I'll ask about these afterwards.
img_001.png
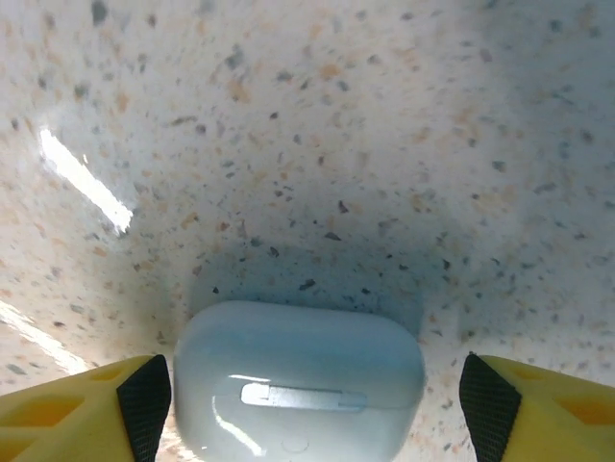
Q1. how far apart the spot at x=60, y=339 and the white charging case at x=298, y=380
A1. 6.5 centimeters

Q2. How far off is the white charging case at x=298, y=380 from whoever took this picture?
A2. 8.2 centimeters

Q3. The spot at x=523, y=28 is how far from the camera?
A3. 7.7 centimeters

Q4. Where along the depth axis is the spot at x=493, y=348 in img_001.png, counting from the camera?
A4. 10.5 centimeters

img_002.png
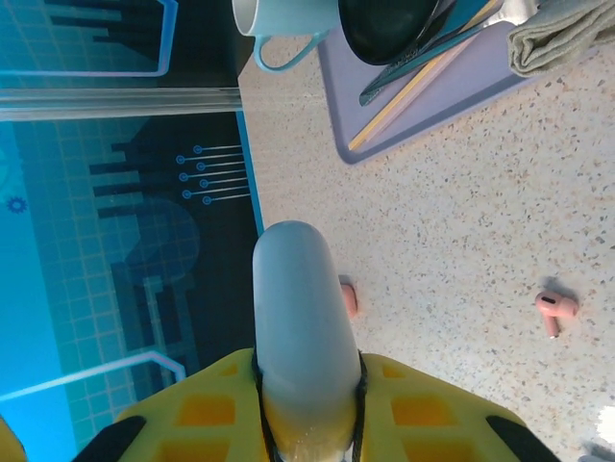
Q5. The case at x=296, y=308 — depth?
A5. 8.3 centimeters

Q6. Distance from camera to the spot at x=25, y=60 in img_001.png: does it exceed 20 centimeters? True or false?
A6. False

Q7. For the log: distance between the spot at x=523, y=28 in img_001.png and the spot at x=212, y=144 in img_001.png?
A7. 6.9 centimeters

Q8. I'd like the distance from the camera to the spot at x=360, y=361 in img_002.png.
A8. 8.4 centimeters

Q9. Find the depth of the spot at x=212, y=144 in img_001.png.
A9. 8.2 centimeters

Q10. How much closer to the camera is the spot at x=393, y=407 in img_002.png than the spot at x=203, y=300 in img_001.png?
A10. 3.0 centimeters

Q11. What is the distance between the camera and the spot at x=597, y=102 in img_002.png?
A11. 20.6 centimeters

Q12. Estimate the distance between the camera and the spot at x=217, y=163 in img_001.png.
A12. 8.4 centimeters

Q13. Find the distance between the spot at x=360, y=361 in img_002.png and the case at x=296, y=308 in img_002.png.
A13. 1.9 centimeters

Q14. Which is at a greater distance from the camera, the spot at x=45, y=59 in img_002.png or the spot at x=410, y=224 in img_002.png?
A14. The spot at x=45, y=59 in img_002.png

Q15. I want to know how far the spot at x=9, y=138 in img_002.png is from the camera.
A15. 66.9 centimeters

